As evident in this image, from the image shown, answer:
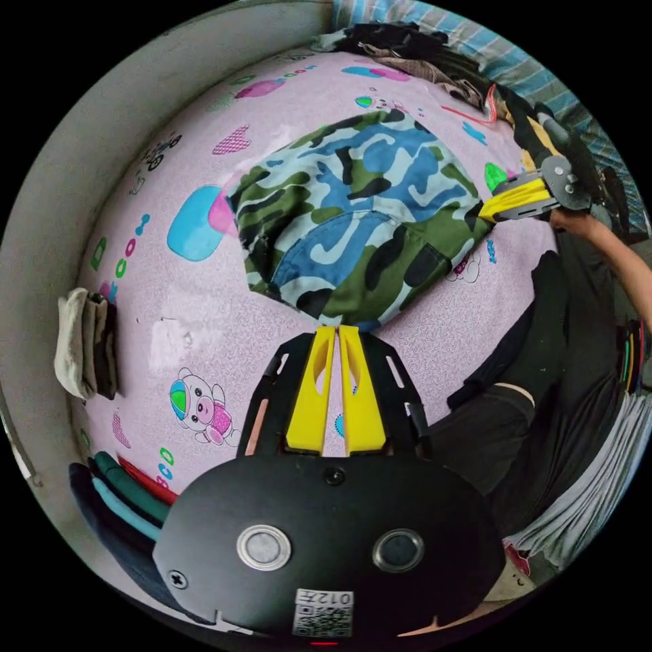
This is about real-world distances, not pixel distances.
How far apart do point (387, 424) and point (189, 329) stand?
0.992 ft

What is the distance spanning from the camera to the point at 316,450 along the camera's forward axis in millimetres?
60

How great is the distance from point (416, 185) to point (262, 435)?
295 mm

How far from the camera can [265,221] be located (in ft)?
0.615

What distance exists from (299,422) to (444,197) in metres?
0.306

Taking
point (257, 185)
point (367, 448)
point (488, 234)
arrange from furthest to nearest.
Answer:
point (488, 234) > point (257, 185) > point (367, 448)

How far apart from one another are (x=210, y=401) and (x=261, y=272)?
21.4cm

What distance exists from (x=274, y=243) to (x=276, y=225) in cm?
2.1

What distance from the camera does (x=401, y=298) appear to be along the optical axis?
201mm

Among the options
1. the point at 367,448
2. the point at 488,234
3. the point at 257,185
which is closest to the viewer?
the point at 367,448

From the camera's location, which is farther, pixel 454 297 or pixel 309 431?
pixel 454 297

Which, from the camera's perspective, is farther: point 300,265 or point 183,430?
point 183,430

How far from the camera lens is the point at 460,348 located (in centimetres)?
24.3

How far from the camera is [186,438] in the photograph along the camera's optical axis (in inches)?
10.21

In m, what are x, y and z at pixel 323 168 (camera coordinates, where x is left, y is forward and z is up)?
(0.006, 0.192, 0.208)

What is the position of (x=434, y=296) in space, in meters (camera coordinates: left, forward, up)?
(-0.148, 0.241, 0.049)

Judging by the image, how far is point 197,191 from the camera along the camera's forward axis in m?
0.240

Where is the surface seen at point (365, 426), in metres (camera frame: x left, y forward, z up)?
(-0.014, 0.066, -0.036)

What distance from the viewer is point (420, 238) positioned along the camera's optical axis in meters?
0.201

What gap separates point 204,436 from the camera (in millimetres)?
258

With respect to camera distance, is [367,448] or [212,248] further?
[212,248]

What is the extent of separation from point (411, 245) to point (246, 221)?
193 mm

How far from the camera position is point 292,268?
0.192 meters
